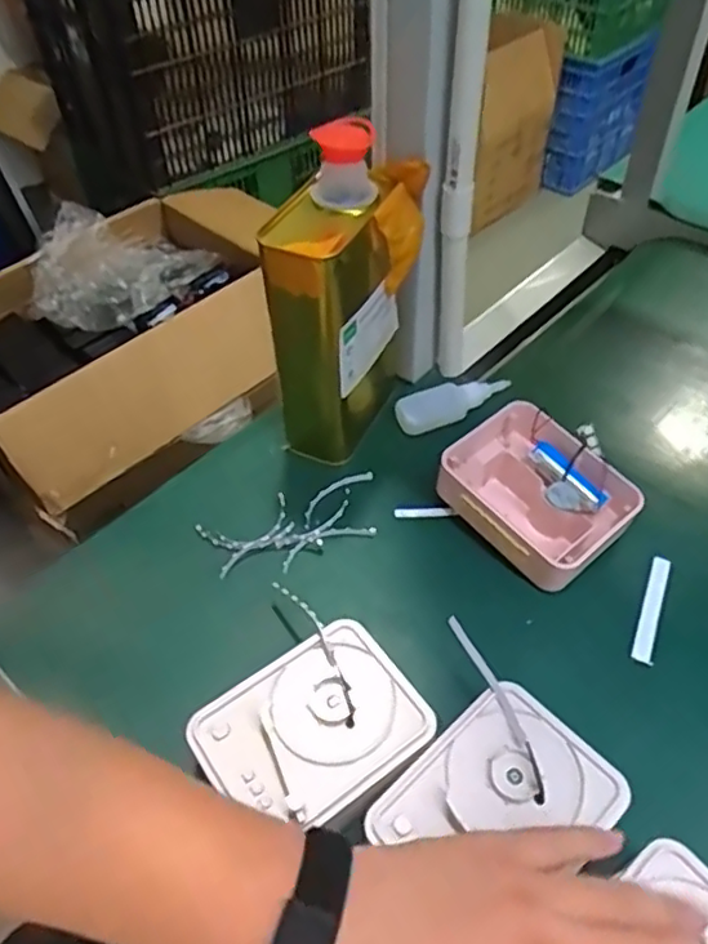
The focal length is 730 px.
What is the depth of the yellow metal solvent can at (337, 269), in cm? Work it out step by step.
Edges: (311, 132), (352, 452)
Physical size: about 24.7 cm
Size in the image = sqrt((352 - 311)^2 + (452 - 132)^2) = 323 px
Depth = focal length * physical size / size in the image = 730 * 24.7 / 323 = 55.8 cm
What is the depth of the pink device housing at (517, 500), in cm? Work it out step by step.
Edges: (466, 433), (600, 555)
Physical size: about 13.8 cm
Size in the image = sqrt((600 - 466)^2 + (555 - 433)^2) = 181 px
Depth = focal length * physical size / size in the image = 730 * 13.8 / 181 = 55.7 cm
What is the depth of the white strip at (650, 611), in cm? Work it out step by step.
Edges: (661, 556), (640, 664)
Physical size: about 7.7 cm
Size in the image = sqrt((661 - 640)^2 + (664 - 556)^2) = 110 px
Depth = focal length * physical size / size in the image = 730 * 7.7 / 110 = 51.1 cm
